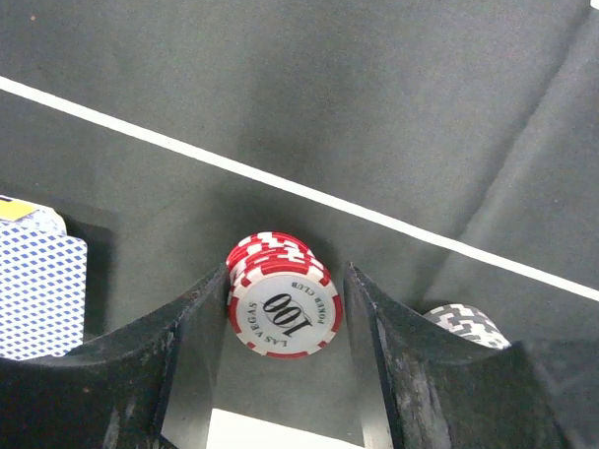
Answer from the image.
Of pixel (77, 361) and pixel (303, 411), which is a longer way from the camera?
Options: pixel (303, 411) | pixel (77, 361)
pixel (303, 411)
Of pixel (338, 374) and pixel (287, 174), which is a longer way from the camera?
Options: pixel (338, 374) | pixel (287, 174)
pixel (338, 374)
What's the depth to pixel (570, 94)?
Options: 8 cm | 14 cm | 4 cm
14 cm
Could you work out the distance between pixel (570, 94) and pixel (303, 411)?
Options: 18 cm | 10 cm
18 cm
What's the distance to pixel (47, 348) from the camera position?
Options: 16 cm | 29 cm
16 cm
Can you tell how far pixel (319, 211) is from the camera?
Options: 25 cm | 15 cm
15 cm
